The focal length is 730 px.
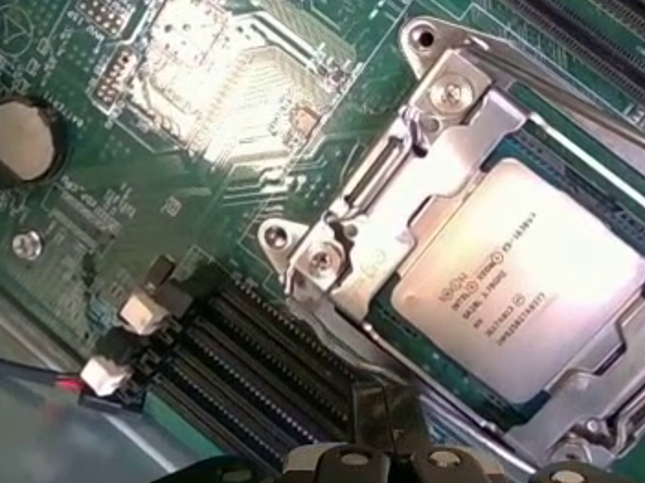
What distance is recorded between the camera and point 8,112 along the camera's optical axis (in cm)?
17.9

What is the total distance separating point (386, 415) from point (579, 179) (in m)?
0.06

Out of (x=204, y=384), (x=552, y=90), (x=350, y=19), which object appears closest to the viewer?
(x=552, y=90)

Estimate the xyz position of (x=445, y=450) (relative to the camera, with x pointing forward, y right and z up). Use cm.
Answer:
(12.1, 2.0, -3.5)

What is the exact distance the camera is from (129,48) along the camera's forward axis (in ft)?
0.56

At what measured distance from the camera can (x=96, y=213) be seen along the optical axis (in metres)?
0.18

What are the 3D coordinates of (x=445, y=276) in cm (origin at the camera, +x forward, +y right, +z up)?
(15.5, 2.6, -0.7)

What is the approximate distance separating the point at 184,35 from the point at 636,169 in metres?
0.10

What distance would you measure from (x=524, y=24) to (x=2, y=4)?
12.7 centimetres

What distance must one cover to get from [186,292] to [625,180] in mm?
95

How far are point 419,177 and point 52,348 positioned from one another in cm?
11.0

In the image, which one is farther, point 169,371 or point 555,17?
point 169,371

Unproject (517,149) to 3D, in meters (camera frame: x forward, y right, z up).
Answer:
(0.147, 0.040, 0.019)

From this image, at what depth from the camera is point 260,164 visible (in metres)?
0.17

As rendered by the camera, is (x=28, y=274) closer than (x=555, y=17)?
No

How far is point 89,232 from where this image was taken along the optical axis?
186 millimetres

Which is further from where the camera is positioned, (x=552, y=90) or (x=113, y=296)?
(x=113, y=296)

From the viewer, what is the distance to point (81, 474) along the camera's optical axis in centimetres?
17.0

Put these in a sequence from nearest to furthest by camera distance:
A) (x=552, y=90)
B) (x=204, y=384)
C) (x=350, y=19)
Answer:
(x=552, y=90)
(x=350, y=19)
(x=204, y=384)

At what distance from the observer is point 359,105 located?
160 millimetres

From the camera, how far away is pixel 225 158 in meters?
0.17

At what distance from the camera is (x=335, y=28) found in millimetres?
157

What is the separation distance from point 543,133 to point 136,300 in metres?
0.10
